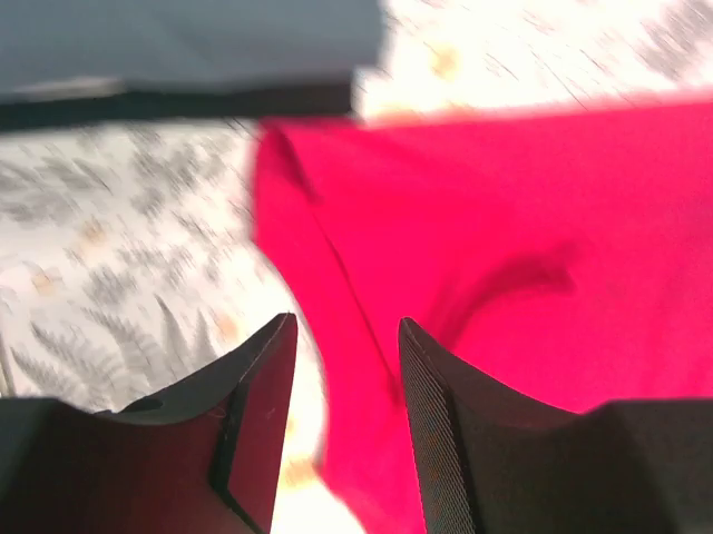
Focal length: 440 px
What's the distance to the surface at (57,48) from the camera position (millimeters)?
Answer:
168
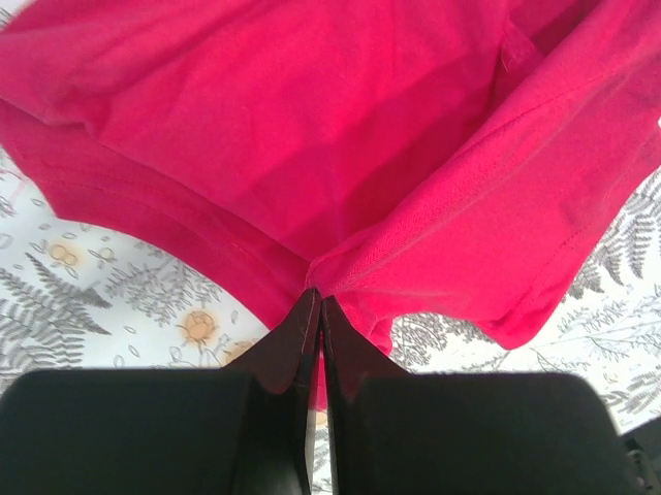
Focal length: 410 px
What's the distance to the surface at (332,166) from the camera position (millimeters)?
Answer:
203
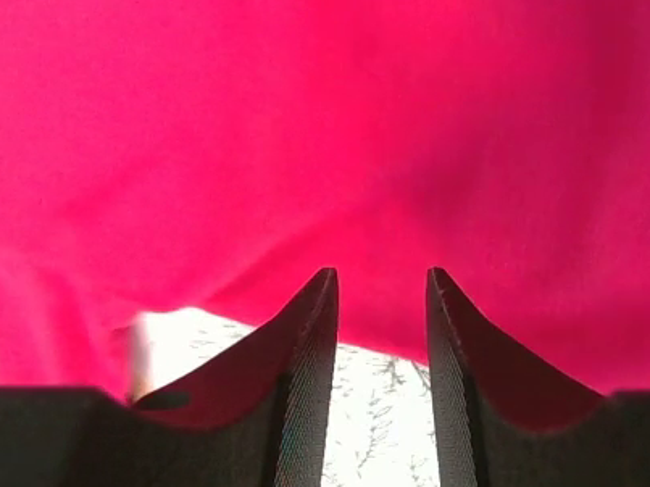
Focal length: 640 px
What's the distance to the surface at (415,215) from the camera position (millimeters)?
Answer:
179
